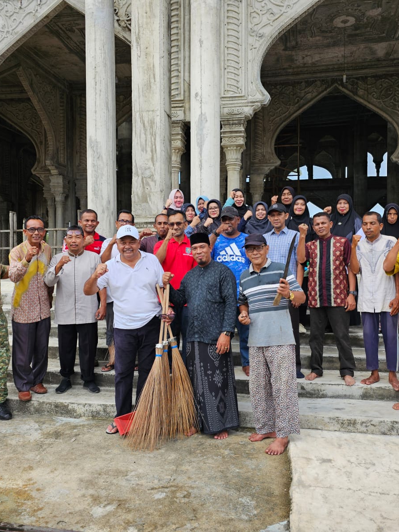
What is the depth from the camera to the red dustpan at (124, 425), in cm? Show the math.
Edge pixels: (124, 414), (124, 435)
Actual size across the view ≈ 17.5 cm
Apparent size = 435 - 414 = 21 px
Focal length ≈ 450 px
Distance = focal length * actual size / apparent size = 450 * 17.5 / 21 = 375.0 cm
